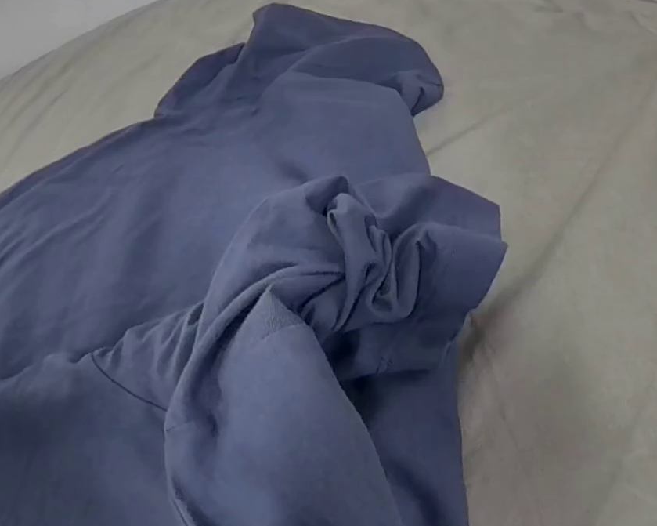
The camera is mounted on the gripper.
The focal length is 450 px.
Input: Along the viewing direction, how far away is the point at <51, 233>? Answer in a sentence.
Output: The point at <51, 233> appears at a camera distance of 28.6cm.
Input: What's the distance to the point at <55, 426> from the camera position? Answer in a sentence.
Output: Along the camera's viewing axis, the point at <55, 426> is 18.1cm out.
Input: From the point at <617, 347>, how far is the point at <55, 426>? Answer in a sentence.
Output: The point at <617, 347> and the point at <55, 426> sit about 25.6cm from each other.
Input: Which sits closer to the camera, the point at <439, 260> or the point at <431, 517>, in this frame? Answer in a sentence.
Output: Of the point at <439, 260> and the point at <431, 517>, the shallower in depth is the point at <431, 517>.
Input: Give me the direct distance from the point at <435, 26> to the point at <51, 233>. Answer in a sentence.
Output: The straight-line distance between the point at <435, 26> and the point at <51, 233> is 35.4cm.
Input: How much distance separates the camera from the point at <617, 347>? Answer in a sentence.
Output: Along the camera's viewing axis, the point at <617, 347> is 15.4cm out.
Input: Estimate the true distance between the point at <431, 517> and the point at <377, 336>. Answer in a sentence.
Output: The 3D distance between the point at <431, 517> and the point at <377, 336> comes to 6.6cm.
